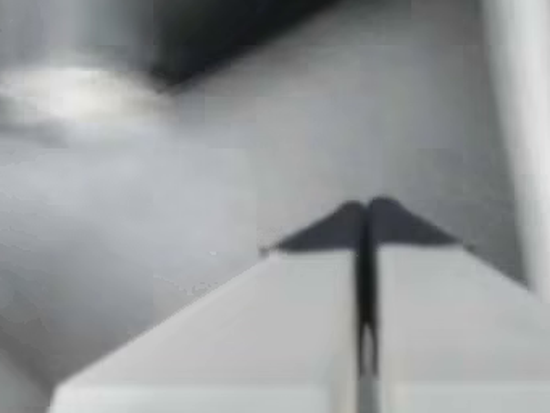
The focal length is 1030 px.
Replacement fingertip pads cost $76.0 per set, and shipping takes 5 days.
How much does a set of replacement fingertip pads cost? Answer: $76.0 per set
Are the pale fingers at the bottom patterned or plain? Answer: They are plain, with no pattern on their pale surfaces.
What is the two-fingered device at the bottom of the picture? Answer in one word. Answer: Gripper
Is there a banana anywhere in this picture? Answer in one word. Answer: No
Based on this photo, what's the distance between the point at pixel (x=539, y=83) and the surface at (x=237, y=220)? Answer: 85 millimetres
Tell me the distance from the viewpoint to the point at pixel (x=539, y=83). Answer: 168 millimetres
